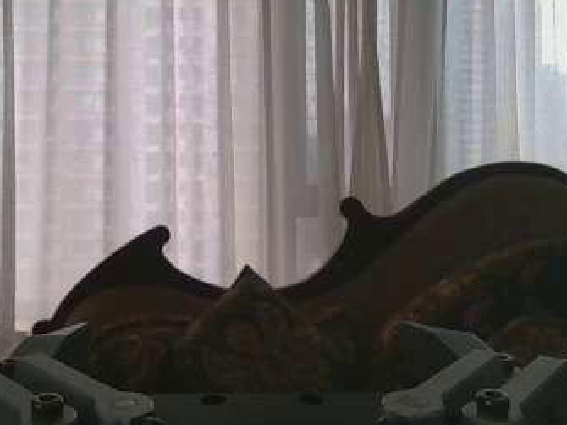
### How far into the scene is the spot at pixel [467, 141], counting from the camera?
2.63 metres

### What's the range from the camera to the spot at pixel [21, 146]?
2.26 metres

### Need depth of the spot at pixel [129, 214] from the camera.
2.35 metres

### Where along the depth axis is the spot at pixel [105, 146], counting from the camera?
2.32 metres

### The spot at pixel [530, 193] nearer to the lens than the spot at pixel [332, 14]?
yes

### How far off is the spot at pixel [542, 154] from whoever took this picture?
2.64 metres

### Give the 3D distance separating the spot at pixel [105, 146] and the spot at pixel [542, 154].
1.65 metres

